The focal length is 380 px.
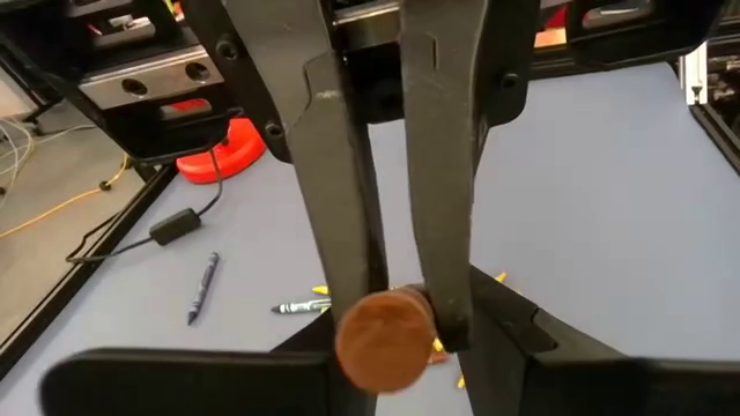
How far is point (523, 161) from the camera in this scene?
1.421ft

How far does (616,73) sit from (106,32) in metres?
0.599

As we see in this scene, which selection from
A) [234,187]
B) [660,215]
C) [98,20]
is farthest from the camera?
[234,187]

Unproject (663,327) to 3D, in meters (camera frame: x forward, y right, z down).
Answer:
(0.269, 0.211, 0.084)

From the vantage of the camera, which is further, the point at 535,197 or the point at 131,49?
the point at 535,197

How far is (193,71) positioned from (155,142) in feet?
0.128

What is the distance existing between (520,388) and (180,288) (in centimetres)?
43.5

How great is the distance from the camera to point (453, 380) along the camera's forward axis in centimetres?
27.8

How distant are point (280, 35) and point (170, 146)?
79 millimetres

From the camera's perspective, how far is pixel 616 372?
0.135 feet

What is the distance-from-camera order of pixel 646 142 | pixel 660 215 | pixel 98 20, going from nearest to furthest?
pixel 98 20
pixel 660 215
pixel 646 142

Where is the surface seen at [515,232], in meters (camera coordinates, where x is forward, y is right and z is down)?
(0.363, 0.138, 0.021)

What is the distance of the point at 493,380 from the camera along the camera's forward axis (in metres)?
0.073

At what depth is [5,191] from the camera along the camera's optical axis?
10.223ft

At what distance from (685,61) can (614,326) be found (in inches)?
14.72

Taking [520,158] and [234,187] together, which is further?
[234,187]

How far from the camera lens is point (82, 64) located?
10.9cm

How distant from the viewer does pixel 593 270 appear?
0.314 metres

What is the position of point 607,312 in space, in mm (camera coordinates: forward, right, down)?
(287, 181, 78)

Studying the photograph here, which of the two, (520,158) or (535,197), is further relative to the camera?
(520,158)

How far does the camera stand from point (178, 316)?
0.389 m

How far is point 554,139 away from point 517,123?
0.057 m

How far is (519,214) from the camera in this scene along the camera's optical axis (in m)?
0.378
